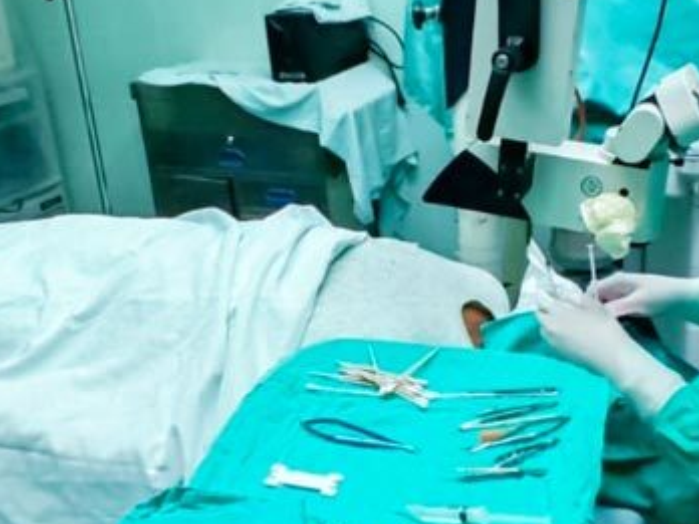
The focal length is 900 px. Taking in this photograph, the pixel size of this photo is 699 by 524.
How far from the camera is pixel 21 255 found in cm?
165

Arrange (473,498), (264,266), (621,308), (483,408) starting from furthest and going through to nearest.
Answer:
(264,266), (621,308), (483,408), (473,498)

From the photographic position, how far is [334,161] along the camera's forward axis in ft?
9.14

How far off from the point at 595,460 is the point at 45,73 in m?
3.16

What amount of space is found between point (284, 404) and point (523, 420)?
0.84 ft

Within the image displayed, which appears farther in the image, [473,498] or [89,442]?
[89,442]

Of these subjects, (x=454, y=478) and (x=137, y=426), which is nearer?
(x=454, y=478)

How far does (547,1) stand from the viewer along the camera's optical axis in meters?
1.01

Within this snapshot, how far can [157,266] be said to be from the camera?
1576mm

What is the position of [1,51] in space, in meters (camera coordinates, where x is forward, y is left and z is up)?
(3.13, 1.19, 0.72)

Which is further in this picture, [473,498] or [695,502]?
[695,502]

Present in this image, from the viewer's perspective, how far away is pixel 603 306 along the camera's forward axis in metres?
1.10

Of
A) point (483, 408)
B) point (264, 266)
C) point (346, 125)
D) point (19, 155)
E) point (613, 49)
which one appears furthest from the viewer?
point (19, 155)

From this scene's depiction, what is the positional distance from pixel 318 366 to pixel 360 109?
1706mm

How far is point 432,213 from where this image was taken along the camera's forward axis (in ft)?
10.4

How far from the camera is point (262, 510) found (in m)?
0.77

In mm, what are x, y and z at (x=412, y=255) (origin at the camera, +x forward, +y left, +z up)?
(1687, -119, 10)

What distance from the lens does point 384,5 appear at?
9.69 feet

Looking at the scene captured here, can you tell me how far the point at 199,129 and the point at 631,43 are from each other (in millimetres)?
1423

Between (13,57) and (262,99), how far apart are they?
1.07 meters

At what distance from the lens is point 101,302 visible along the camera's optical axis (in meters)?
1.51

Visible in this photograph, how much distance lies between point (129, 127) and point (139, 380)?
228cm

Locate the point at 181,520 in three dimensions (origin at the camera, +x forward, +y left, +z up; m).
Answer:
(0.77, 0.14, -0.22)
